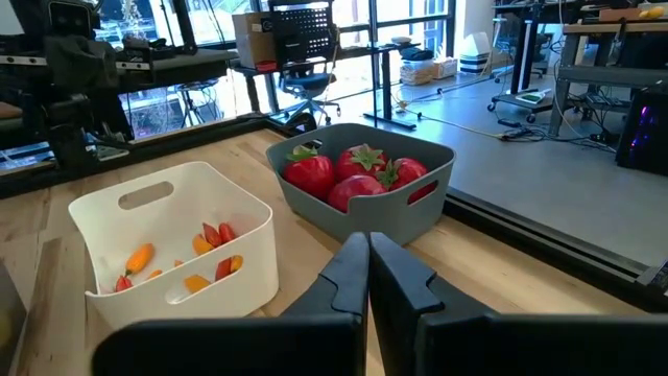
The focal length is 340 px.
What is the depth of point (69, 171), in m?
0.595
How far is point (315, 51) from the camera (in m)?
2.448
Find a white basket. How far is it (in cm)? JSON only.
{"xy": [207, 200], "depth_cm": 40.5}
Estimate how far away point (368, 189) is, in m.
0.340
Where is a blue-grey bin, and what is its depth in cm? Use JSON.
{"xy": [381, 213], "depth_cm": 30.2}
